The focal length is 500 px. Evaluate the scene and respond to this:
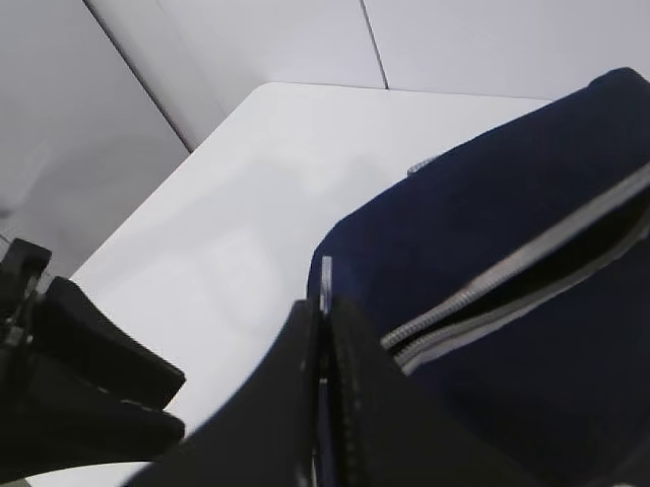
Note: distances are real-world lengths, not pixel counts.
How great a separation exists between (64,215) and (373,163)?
2.103 feet

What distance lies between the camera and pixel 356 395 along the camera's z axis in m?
0.077

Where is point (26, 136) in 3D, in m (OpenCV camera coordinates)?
(-0.512, -0.151, 0.856)

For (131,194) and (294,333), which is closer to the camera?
(294,333)

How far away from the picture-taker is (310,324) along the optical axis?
0.101 metres

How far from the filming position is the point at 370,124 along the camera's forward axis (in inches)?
27.08

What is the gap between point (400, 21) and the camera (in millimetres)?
633

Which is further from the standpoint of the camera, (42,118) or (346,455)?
(42,118)

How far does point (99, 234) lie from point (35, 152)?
0.204 m

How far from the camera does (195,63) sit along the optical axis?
96.3cm

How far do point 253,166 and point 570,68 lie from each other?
0.416 m

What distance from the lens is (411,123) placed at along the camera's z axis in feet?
2.151

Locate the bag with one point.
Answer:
(508, 325)

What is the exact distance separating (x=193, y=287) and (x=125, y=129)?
561 mm

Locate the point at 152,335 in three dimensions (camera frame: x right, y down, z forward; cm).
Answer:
(-18.7, 11.8, 53.5)

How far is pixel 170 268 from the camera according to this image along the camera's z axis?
60.4 centimetres

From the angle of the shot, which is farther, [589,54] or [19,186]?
[19,186]

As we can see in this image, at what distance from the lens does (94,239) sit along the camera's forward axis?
3.294ft
